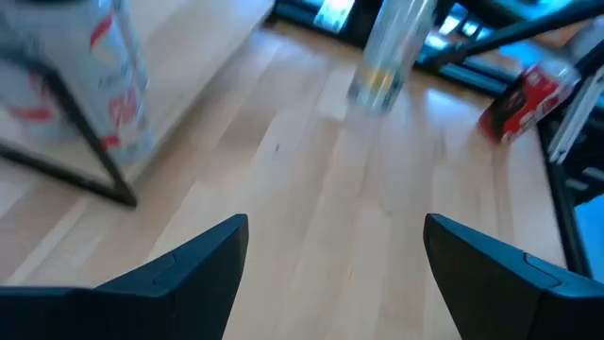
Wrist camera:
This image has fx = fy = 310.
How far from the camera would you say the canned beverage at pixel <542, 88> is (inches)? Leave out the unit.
15.8
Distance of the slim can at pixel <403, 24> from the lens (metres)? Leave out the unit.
0.307
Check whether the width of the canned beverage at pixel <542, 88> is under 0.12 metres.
Yes.
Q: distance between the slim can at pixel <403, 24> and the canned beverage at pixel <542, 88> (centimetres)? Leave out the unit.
23.8
